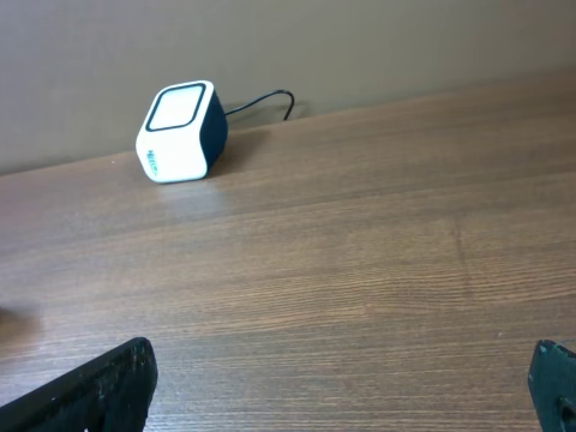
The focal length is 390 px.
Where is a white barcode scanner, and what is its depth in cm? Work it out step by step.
Location: (183, 133)
Endpoints: (137, 139), (227, 125)
Span in pixels = sqrt((227 - 137)**2 + (139 - 125)**2) = 91 px
True span ~ 11.4 cm
Distance from the camera = focal length * true span / span in pixels = 390 * 11.4 / 91 = 48.9 cm
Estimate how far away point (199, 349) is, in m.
0.280
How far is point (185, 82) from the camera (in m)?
0.576
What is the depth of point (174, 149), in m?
0.470
